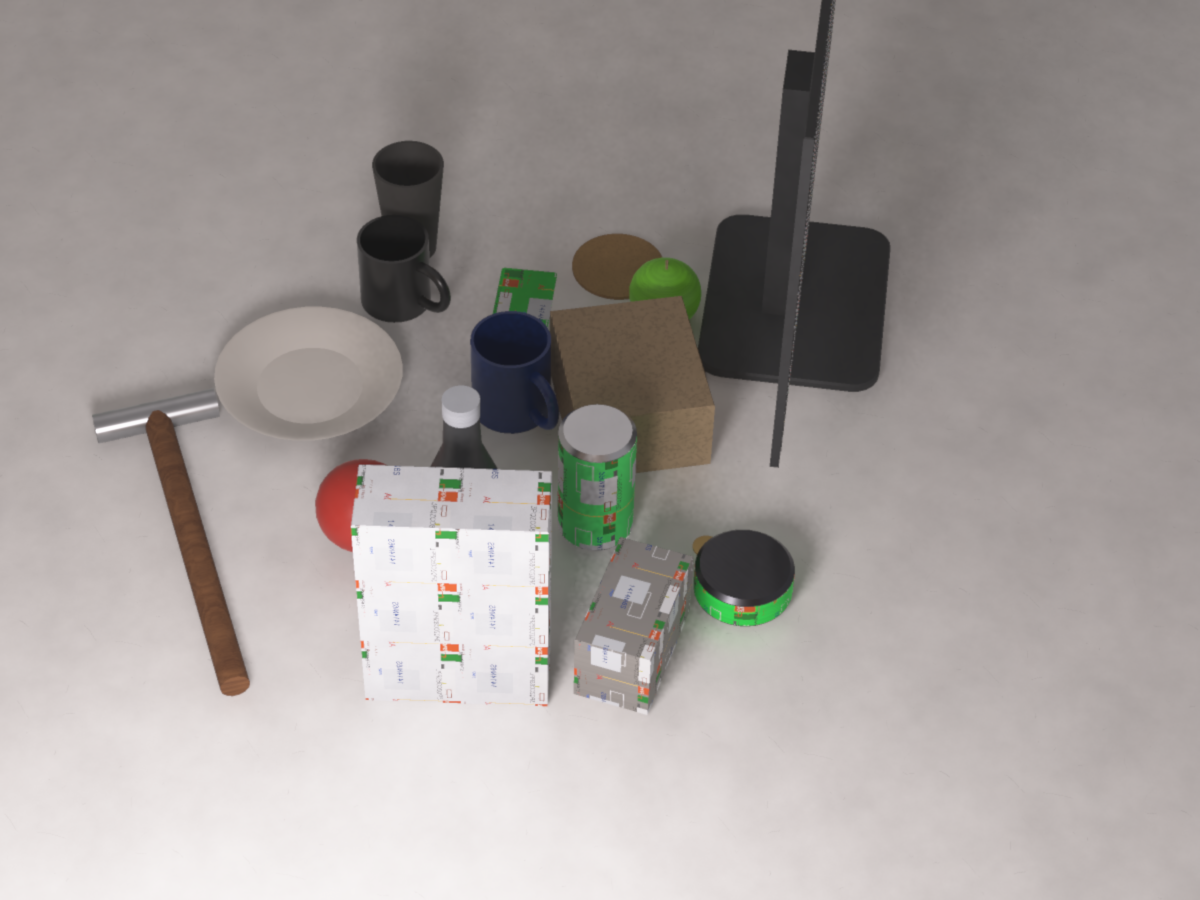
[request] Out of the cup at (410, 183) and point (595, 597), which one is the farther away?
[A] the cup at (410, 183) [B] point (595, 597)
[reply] A
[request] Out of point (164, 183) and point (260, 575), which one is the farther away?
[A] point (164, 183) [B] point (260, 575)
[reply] A
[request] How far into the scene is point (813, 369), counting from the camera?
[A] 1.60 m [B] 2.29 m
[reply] B
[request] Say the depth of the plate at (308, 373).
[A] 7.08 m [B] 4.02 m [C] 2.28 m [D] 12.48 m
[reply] C
